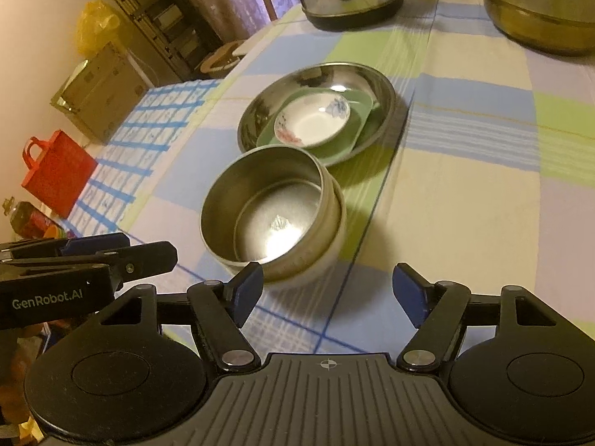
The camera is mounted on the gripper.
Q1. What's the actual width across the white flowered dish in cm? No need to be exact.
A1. ~11cm

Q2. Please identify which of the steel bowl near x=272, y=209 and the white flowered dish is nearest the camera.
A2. the steel bowl

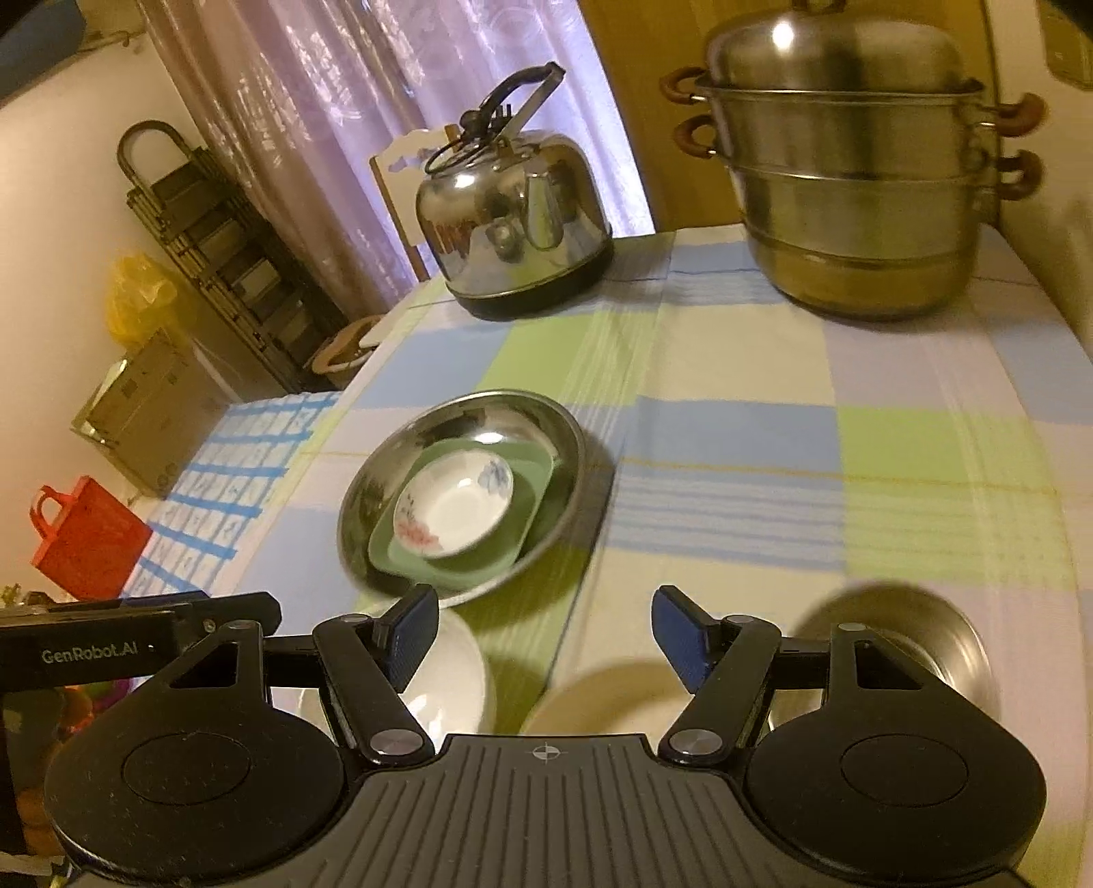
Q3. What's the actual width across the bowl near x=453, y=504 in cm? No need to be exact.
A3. ~11cm

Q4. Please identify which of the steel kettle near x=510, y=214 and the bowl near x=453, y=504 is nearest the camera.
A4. the bowl

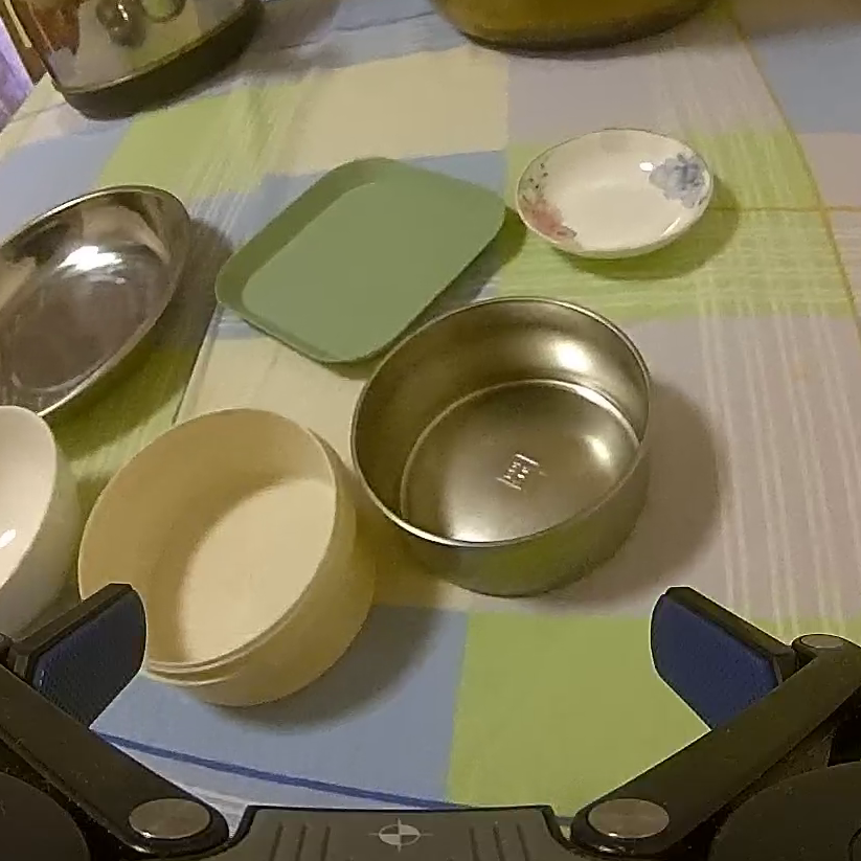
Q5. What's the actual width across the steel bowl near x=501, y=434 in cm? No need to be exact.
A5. ~12cm

